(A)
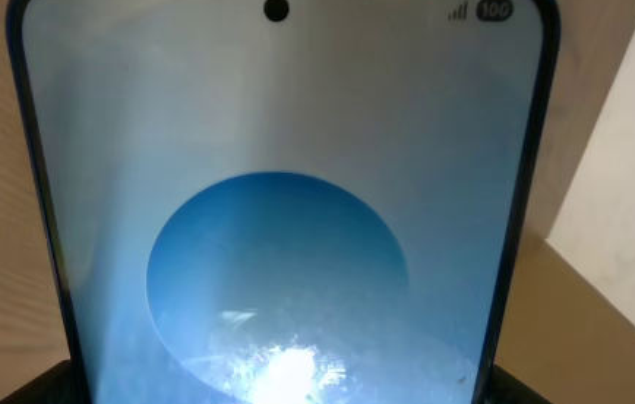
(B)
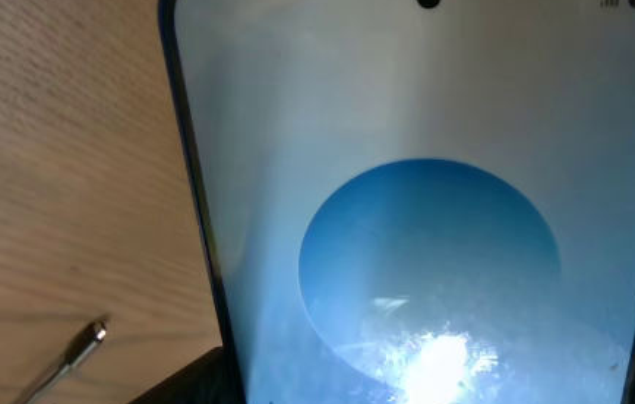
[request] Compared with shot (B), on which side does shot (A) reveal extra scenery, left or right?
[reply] right
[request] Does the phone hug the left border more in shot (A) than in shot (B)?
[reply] yes
